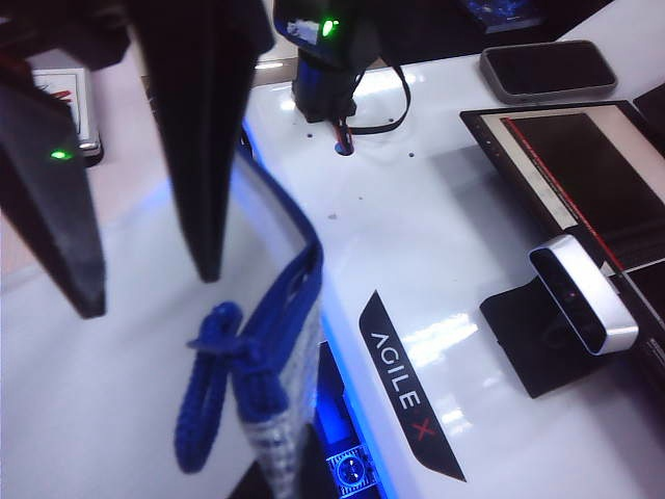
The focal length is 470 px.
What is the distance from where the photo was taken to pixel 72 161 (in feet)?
0.487

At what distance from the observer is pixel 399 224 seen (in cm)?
43.4

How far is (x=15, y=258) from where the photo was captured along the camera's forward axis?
0.356 meters

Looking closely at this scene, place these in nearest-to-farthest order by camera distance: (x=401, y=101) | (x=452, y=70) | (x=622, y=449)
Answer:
(x=622, y=449) → (x=401, y=101) → (x=452, y=70)

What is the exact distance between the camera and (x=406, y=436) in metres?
0.332

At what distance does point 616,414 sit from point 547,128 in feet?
0.883

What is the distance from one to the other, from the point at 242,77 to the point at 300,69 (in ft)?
1.067

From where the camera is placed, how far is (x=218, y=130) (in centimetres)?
14.0

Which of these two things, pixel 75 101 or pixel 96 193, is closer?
pixel 96 193

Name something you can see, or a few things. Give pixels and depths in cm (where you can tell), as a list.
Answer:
- zipper [287, 295]
- black tablet-like slab [549, 71]: 55.8 cm

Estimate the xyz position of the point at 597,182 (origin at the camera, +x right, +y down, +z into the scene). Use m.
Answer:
(0.238, -0.063, 0.440)

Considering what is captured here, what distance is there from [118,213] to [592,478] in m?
0.415

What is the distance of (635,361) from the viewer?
391mm

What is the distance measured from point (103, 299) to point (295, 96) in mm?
389

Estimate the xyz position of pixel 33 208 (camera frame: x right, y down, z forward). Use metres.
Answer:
(-0.080, -0.011, 0.123)

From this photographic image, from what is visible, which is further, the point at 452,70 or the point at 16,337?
the point at 452,70

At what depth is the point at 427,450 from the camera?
12.95 inches

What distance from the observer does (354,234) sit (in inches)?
16.53
